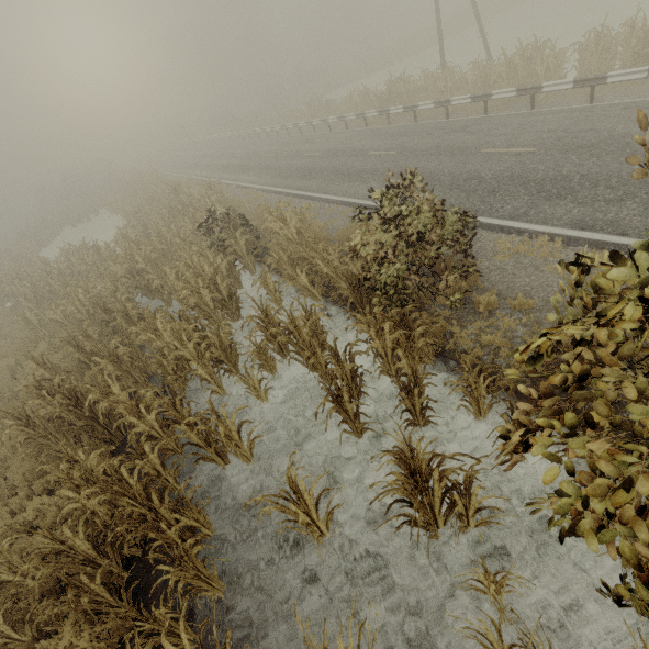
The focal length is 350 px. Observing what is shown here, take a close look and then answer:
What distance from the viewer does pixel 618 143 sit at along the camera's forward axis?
9.00 metres

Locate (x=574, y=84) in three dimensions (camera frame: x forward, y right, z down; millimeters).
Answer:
(11862, 8366, -8035)

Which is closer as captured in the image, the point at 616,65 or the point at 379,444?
the point at 379,444

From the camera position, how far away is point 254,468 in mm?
6223

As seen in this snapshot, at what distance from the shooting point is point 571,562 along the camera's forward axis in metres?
3.95

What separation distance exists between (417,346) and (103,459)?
6693 mm

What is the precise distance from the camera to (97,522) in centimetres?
512

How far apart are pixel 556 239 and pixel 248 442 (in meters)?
7.26

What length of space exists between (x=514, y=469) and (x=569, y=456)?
8.00 ft

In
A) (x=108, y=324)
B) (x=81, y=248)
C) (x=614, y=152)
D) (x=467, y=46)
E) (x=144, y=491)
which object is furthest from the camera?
(x=467, y=46)

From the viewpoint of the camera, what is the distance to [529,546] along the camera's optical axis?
4175 mm

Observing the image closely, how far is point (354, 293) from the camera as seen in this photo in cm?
717

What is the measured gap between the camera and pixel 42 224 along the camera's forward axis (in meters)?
33.8

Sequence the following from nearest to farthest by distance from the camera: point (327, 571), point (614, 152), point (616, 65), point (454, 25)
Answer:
point (327, 571) → point (614, 152) → point (616, 65) → point (454, 25)

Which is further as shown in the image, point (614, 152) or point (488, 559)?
point (614, 152)

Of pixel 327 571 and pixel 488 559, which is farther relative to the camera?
pixel 327 571

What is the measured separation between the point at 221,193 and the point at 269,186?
2.94m

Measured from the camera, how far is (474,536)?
4.42m

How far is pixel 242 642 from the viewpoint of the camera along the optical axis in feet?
14.2
